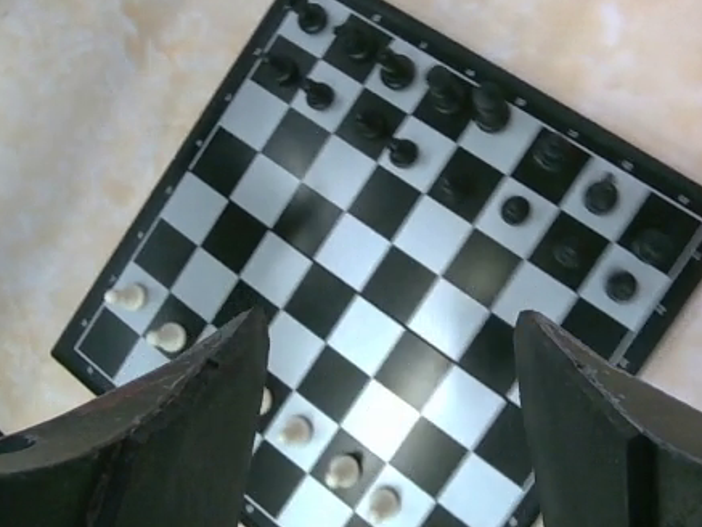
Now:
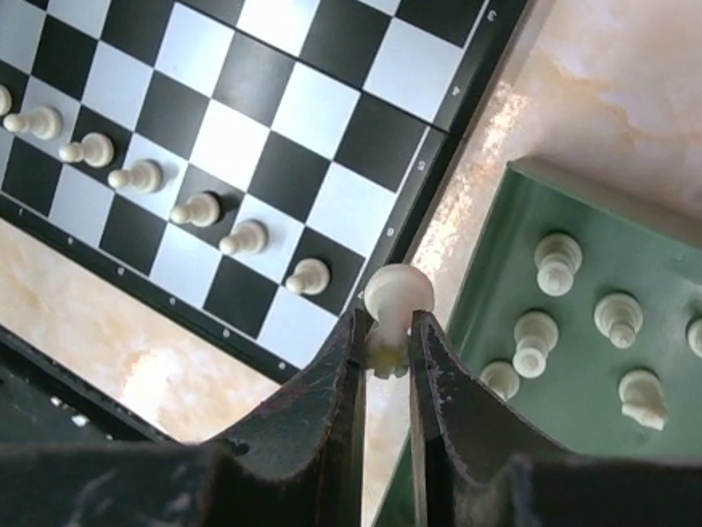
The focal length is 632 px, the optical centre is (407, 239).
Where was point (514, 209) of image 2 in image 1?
hidden
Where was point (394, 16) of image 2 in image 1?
hidden
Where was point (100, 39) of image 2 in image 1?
[282, 309]
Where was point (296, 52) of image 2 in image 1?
[455, 357]
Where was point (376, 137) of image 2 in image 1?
[515, 440]
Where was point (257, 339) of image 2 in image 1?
out of view
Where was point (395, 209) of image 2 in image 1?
[523, 503]
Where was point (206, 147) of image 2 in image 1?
[358, 416]
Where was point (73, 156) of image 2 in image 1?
hidden
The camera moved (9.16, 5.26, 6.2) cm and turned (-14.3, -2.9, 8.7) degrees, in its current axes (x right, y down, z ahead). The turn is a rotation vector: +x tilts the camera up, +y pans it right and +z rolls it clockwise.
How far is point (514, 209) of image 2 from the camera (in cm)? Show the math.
Same point in image 1: hidden, so can't triangulate
Estimated depth ≈ 26.8 cm
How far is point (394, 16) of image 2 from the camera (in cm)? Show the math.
Same point in image 1: hidden, so can't triangulate
Estimated depth ≈ 25.4 cm
